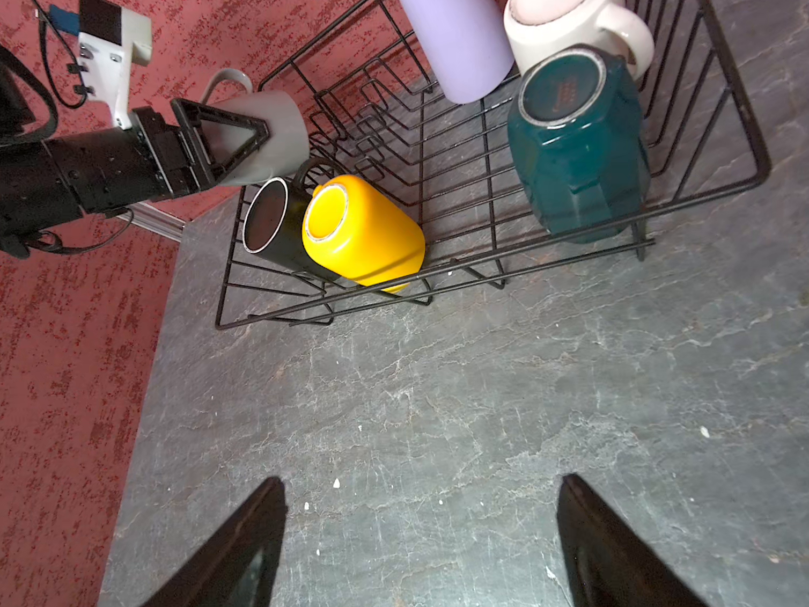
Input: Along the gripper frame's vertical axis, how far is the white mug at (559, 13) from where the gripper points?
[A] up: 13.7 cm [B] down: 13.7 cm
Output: [A] up: 13.7 cm
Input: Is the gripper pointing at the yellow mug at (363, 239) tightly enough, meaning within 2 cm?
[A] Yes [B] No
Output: [B] No
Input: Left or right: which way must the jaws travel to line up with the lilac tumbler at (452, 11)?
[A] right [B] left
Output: [A] right
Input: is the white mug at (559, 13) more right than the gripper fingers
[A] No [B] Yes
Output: [B] Yes
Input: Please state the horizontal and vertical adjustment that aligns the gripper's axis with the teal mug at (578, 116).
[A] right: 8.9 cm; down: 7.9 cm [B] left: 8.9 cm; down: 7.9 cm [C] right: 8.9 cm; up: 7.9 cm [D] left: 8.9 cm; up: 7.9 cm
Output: [C] right: 8.9 cm; up: 7.9 cm
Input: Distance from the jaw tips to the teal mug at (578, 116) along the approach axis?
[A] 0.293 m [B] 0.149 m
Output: [B] 0.149 m
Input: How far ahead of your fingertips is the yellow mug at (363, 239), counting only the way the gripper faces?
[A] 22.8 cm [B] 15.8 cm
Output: [A] 22.8 cm
